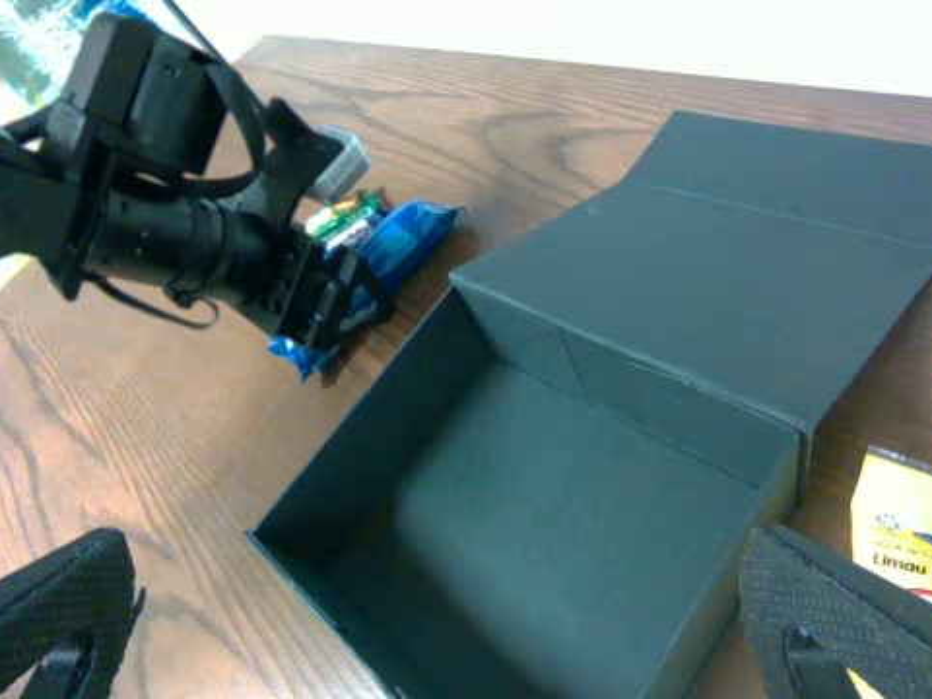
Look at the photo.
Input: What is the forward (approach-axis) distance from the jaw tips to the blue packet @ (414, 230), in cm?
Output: roughly 40.5 centimeters
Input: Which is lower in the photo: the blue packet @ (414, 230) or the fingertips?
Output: the fingertips
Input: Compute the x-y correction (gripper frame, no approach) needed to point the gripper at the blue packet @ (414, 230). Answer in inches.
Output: 0.5 inches to the left; 1.9 inches down
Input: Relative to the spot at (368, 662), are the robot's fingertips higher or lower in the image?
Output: higher
